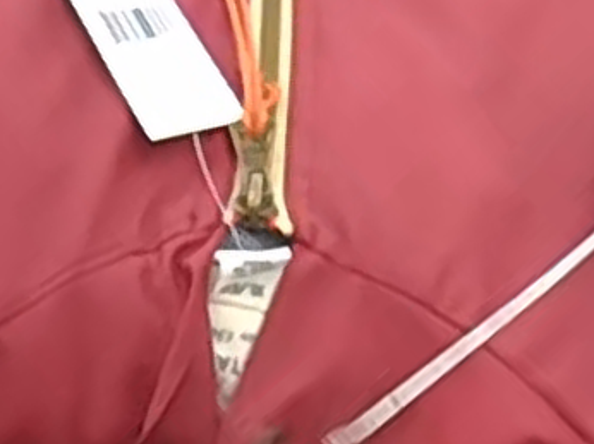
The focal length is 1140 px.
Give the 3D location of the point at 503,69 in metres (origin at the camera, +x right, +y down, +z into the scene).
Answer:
(0.063, -0.047, 0.355)

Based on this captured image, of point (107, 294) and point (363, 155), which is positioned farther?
point (363, 155)

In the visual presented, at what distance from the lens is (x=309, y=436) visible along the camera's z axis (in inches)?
12.10

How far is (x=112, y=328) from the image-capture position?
295 mm

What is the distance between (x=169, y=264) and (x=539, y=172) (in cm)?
11.2

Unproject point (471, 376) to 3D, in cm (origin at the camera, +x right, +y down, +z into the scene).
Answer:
(4.4, 3.9, 30.4)

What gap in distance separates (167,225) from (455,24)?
4.77 inches

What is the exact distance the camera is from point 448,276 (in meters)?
0.310

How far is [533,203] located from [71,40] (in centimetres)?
13.8

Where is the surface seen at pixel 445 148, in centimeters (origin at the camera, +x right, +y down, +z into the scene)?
(4.2, -2.1, 33.1)

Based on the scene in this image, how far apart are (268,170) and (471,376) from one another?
2.96 inches

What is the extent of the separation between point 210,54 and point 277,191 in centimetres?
4.9

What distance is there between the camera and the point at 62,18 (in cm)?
32.0

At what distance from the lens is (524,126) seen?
1.121 ft

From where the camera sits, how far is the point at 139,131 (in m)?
0.308

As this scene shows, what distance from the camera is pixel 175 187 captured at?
0.307 meters

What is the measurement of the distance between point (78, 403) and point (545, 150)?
0.152 meters

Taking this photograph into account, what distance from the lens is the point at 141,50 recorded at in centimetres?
32.2

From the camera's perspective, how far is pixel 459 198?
32.1 cm

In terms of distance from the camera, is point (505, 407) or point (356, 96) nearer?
point (505, 407)
